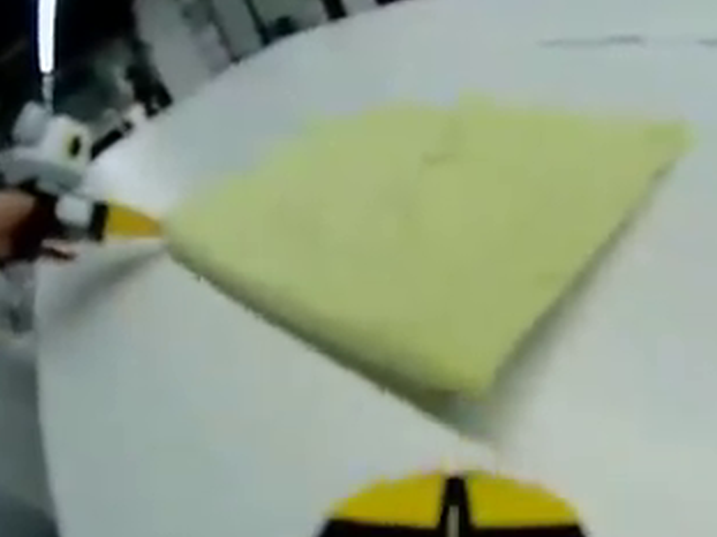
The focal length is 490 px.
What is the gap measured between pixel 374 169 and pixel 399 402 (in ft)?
0.664

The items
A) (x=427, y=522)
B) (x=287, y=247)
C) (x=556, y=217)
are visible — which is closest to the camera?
(x=427, y=522)

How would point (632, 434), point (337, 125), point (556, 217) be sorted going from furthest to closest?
point (337, 125), point (556, 217), point (632, 434)

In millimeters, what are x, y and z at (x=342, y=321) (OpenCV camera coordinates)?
(-8, 24, 221)

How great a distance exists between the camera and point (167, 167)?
0.728 metres

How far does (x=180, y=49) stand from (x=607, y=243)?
5.950 m

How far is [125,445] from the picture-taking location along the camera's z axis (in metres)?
0.226

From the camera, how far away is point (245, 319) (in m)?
0.269

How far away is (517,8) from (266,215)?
579 mm

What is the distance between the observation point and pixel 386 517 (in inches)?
3.63

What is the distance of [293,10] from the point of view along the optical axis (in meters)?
4.780

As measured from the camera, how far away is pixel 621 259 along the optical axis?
17.9 cm

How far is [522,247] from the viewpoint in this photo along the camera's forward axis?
203 millimetres

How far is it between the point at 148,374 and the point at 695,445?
0.276 meters

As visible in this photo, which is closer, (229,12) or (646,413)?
(646,413)

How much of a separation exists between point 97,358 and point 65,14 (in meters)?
5.809

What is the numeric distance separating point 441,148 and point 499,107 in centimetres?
6.8

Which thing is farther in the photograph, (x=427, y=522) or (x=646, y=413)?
(x=646, y=413)

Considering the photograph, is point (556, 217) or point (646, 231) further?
point (556, 217)

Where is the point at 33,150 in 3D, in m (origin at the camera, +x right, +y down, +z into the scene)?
(-0.314, -0.104, 0.375)

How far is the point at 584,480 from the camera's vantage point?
120 millimetres

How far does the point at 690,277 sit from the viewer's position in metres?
0.154

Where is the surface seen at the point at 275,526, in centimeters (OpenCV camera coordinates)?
(-3.3, 9.2, 15.5)
